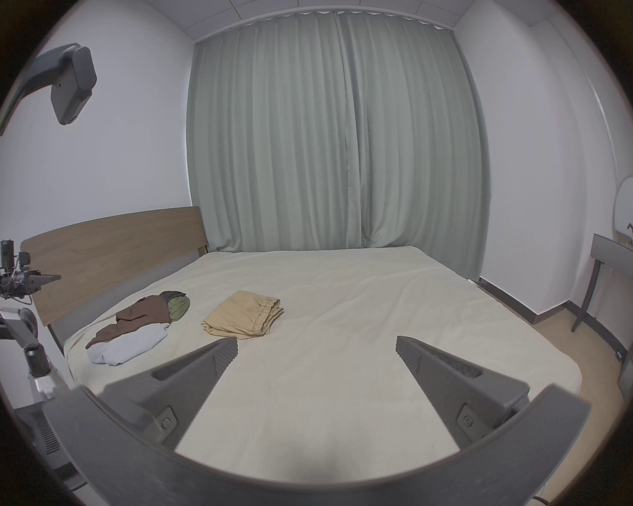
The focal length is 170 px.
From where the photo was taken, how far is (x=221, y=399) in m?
0.285

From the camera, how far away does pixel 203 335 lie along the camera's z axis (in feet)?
1.606

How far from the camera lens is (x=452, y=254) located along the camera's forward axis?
132.3 centimetres

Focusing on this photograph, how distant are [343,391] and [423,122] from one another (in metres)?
1.771

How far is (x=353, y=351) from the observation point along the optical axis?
1.367 ft

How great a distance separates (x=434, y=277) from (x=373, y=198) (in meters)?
0.801

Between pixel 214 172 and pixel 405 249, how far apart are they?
1810 millimetres

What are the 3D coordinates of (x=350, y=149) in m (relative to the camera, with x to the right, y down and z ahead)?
(0.270, -0.803, 1.185)

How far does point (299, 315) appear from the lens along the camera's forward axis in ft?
1.968

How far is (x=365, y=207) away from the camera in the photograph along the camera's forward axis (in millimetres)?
1353

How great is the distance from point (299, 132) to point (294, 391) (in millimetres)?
1567

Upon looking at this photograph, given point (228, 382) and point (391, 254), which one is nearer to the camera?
point (228, 382)

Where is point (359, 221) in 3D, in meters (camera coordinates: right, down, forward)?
(0.352, -0.263, 1.362)

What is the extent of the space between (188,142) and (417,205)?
217.2 centimetres

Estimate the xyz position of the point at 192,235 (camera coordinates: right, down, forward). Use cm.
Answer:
(-112.4, -16.4, 134.2)

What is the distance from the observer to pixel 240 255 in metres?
1.409

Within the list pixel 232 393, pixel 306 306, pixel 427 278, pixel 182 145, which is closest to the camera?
pixel 232 393

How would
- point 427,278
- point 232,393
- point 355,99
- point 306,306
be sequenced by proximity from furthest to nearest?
point 355,99
point 427,278
point 306,306
point 232,393

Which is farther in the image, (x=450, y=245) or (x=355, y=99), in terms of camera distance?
(x=450, y=245)

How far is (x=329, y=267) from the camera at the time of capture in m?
1.059

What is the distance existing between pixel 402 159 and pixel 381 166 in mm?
184

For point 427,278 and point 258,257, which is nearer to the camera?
point 427,278

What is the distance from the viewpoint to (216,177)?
52.54 inches
